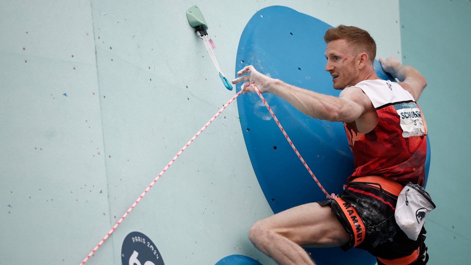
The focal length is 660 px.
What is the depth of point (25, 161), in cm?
230.6
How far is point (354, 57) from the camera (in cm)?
302.3
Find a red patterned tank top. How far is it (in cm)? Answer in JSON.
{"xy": [390, 135], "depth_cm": 281.1}
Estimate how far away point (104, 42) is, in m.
2.607
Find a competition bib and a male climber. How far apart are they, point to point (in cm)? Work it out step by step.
Competition bib: at (410, 119), depth ≈ 284.6 cm
Male climber: at (371, 149), depth ≈ 284.6 cm
Difference across the image ≈ 21.1 cm
Depth difference = 284.6 - 284.6 = 0.0 cm
Straight-line distance = sqrt(difference across the image^2 + depth difference^2) = sqrt(21.1^2 + 0.0^2) = 21.1 cm
